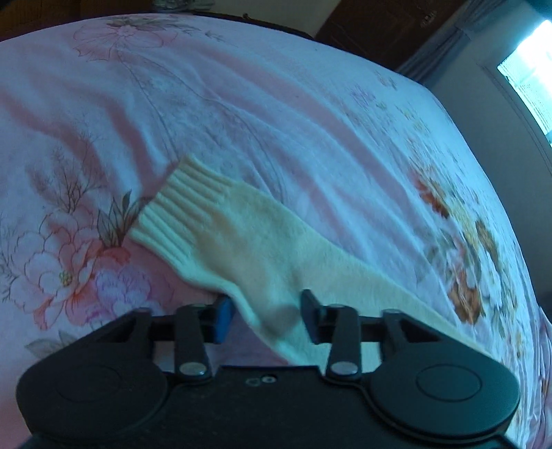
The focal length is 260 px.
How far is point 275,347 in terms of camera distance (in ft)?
0.470

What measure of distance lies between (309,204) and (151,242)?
12.3 centimetres

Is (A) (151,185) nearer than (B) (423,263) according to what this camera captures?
Yes

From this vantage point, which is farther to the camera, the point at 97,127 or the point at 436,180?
the point at 436,180

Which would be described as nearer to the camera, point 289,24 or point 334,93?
point 334,93

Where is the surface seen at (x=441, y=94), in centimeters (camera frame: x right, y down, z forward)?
(117.6, -95.3, 126.8)

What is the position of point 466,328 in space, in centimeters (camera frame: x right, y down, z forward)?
(25.7, 12.3, 24.4)

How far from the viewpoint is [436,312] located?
22.5 centimetres

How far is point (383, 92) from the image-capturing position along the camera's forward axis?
42.9cm

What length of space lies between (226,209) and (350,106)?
0.857ft

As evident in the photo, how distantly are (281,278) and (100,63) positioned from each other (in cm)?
25.8

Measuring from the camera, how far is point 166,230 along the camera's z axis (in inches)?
5.65

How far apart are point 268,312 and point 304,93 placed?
0.829 feet

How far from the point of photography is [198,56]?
22.3 cm

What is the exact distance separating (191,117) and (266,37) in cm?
25.2

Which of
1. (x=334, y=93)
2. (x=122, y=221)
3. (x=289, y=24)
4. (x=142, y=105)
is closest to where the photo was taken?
(x=122, y=221)

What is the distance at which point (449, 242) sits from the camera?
0.295 metres

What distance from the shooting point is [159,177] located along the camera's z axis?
15.5cm

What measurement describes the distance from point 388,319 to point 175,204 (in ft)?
0.436

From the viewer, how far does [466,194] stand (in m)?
0.446

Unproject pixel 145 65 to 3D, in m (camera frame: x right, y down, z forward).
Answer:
(-0.120, -0.163, 0.188)

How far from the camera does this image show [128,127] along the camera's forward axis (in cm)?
15.7

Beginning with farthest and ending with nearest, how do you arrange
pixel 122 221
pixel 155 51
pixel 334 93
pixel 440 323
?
pixel 334 93, pixel 440 323, pixel 155 51, pixel 122 221
